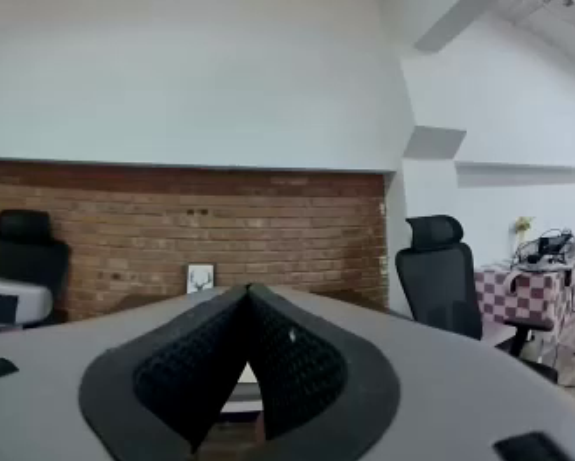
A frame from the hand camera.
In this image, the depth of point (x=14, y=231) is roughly 93.3 cm.
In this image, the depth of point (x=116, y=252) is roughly 119.9 cm.
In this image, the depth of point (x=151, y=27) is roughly 103.8 cm.
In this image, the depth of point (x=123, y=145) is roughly 106.0 cm.
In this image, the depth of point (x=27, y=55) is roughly 84.3 cm.
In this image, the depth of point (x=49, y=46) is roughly 88.0 cm.
